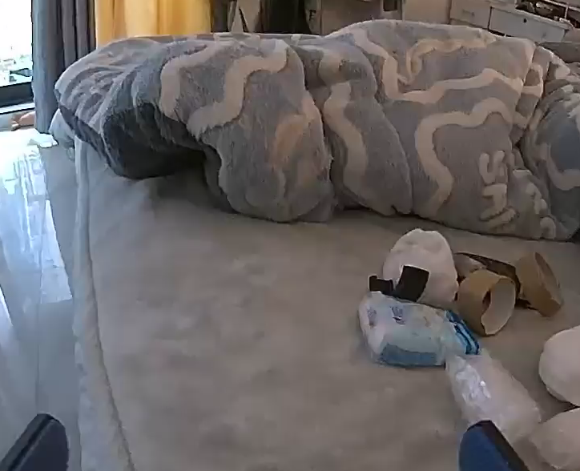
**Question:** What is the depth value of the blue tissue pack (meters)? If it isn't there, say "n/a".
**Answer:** 0.291

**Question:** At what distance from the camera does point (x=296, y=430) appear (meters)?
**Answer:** 0.240

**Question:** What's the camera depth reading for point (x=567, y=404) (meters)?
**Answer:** 0.273

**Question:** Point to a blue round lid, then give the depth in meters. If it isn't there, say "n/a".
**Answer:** n/a

